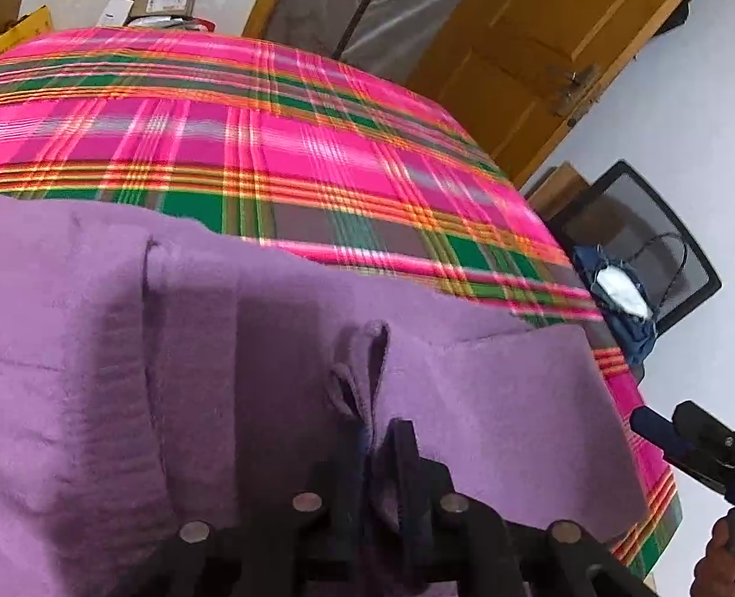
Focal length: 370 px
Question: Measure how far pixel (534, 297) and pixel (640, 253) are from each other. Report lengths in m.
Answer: 0.71

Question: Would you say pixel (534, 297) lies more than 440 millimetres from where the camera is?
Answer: No

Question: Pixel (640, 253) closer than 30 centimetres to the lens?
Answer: No

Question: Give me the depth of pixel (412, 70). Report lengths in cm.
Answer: 158

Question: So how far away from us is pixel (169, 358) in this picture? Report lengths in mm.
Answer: 101

